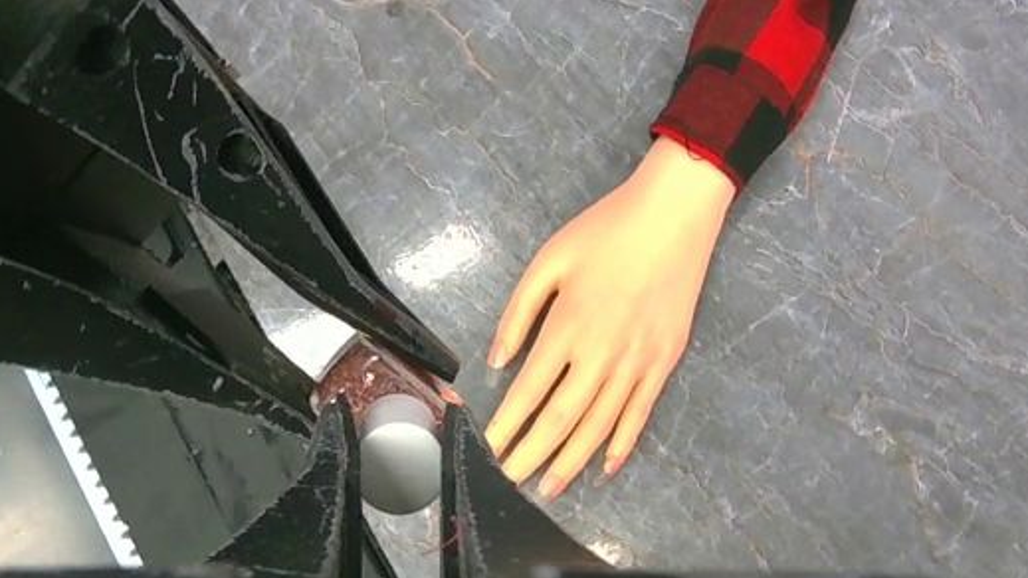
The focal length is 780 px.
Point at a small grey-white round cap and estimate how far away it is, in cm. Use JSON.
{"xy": [399, 442], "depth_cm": 13.6}
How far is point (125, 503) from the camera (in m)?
0.44
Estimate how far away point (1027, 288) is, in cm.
37.8
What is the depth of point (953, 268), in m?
0.38
